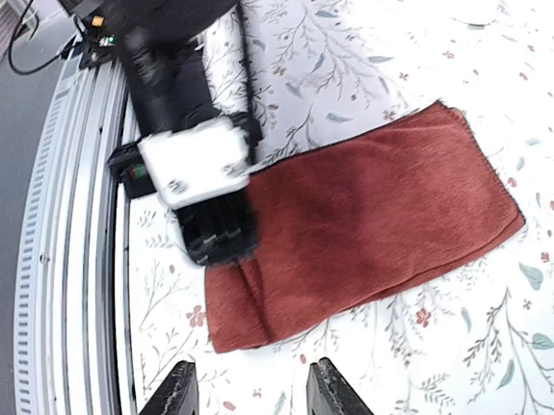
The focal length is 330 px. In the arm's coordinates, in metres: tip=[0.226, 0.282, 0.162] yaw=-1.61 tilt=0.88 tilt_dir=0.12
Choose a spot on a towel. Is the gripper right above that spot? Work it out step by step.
Towel: at (367, 217)
Going straight down, the gripper lands at: (291, 354)
Gap right in the picture: about 0.069 m
Gap up in the picture: about 0.103 m
Picture right, in the arm's axes = (cos(yaw), sin(yaw)) = (cos(-1.61), sin(-1.61)) = (-0.039, -0.999)
Picture up, in the arm's axes = (-sin(yaw), cos(yaw)) = (0.999, -0.039)
Move = gap right * picture right + gap up * picture up = 0.069 * (-0.039, -0.999) + 0.103 * (0.999, -0.039) = (0.100, -0.073) m
Goal = tip + move = (0.226, 0.282) + (0.100, -0.073) = (0.326, 0.209) m
Distance to move = sqrt(0.100^2 + (-0.073)^2) = 0.124 m
Lined up (within 0.02 m)? 0.124 >= 0.02, so no
